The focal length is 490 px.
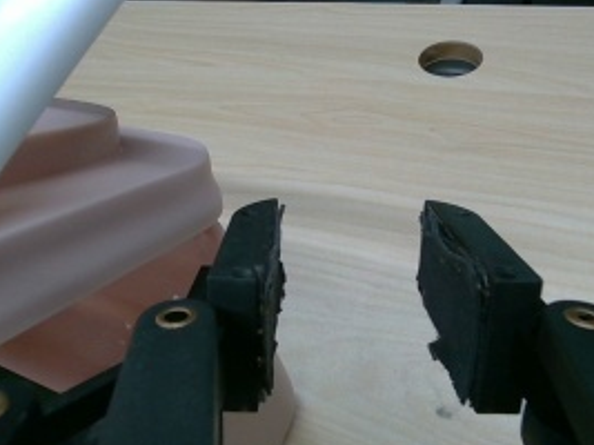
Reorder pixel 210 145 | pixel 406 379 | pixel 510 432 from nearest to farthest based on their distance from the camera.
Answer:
pixel 510 432, pixel 406 379, pixel 210 145

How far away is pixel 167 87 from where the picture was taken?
0.432 metres

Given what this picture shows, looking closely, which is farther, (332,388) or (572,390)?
(332,388)

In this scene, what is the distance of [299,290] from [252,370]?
199mm

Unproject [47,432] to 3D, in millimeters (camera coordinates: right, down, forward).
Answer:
(-32, 27, 63)

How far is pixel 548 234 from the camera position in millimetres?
266

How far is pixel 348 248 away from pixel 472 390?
209mm

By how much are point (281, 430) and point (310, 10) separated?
396mm

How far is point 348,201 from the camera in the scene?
310 millimetres

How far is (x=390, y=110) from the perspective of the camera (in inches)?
14.04

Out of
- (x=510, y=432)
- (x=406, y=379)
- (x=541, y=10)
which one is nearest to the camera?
(x=510, y=432)

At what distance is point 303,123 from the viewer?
14.41 inches

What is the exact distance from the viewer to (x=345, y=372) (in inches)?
9.48

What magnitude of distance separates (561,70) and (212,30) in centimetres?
32.2

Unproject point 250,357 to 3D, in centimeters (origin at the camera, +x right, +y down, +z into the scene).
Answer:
(-0.7, 2.1, 7.6)

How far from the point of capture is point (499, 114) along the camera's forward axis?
0.331 m

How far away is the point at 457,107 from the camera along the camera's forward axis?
344 millimetres

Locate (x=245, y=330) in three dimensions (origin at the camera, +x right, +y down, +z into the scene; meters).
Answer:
(-0.008, 0.017, 0.075)

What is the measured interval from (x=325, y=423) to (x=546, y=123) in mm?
239

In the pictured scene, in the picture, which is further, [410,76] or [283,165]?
[410,76]

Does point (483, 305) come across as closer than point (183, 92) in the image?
Yes

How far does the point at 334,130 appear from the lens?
1.163 ft

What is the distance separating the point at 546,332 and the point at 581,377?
0.037 feet
